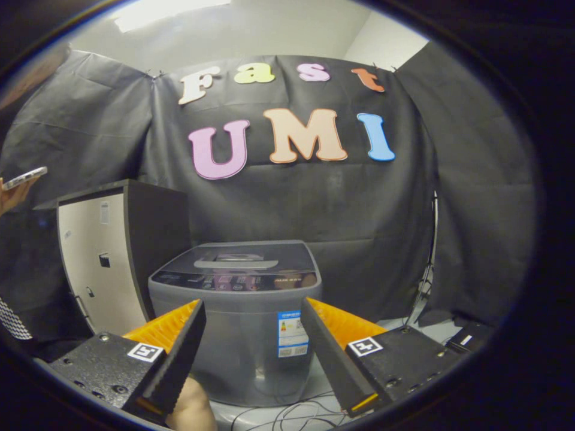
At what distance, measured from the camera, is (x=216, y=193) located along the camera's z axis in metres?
0.81

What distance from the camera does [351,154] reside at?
0.82 metres

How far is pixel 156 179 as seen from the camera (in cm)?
79.1

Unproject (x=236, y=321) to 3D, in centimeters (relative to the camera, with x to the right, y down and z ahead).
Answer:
(-8.3, 22.0, 29.6)

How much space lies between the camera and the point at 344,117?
0.84 meters

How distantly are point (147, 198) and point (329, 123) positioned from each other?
2.708ft

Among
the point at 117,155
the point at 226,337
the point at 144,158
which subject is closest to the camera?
the point at 226,337

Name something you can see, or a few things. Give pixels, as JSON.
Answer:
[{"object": "phone", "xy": [24, 178]}]

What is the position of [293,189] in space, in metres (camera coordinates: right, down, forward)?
(0.026, -0.123, 0.808)

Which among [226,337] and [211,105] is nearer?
[226,337]

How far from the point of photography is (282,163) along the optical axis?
0.81 metres

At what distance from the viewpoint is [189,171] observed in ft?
2.68

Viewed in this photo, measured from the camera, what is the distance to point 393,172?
828 millimetres

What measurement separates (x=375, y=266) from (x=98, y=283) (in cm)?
103.4

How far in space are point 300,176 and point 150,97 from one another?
109.0 centimetres

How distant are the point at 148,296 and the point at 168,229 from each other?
230 mm

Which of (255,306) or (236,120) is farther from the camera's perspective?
(236,120)

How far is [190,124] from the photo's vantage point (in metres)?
0.82
